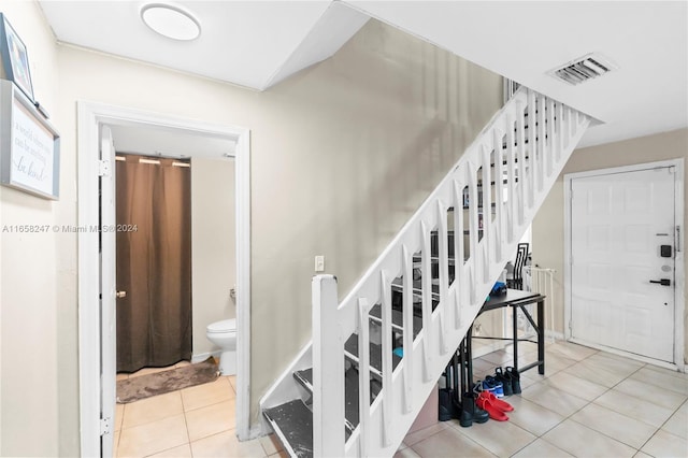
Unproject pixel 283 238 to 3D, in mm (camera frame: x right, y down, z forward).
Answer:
(-421, 63, 2193)

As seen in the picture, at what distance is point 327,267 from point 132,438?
5.65ft

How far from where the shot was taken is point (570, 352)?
3.57 m

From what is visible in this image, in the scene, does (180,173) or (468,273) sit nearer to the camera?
(468,273)

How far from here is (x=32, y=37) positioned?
1.27m

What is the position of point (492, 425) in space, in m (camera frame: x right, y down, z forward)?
(1.07, 1.40, 2.27)

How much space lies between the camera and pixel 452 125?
10.2 ft

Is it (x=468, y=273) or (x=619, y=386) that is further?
(x=619, y=386)

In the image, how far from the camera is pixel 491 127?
2154 mm

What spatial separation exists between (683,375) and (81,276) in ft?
15.9

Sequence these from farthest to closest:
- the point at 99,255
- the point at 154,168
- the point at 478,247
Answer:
the point at 154,168
the point at 478,247
the point at 99,255

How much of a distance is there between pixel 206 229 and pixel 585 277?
4.40 metres

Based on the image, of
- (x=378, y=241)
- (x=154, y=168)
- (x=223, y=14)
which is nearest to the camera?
(x=223, y=14)

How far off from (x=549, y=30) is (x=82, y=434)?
3063mm

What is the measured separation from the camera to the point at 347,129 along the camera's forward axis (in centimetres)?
247

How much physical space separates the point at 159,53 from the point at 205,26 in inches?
15.5

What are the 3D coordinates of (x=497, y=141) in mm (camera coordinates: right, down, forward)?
(1045, -598, 2160)

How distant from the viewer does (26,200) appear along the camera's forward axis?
1199 millimetres

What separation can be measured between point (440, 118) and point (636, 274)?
8.72ft

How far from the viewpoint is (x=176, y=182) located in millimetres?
3375

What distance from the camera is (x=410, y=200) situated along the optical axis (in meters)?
2.81

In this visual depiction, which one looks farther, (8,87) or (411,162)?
(411,162)

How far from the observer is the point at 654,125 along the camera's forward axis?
2965 millimetres
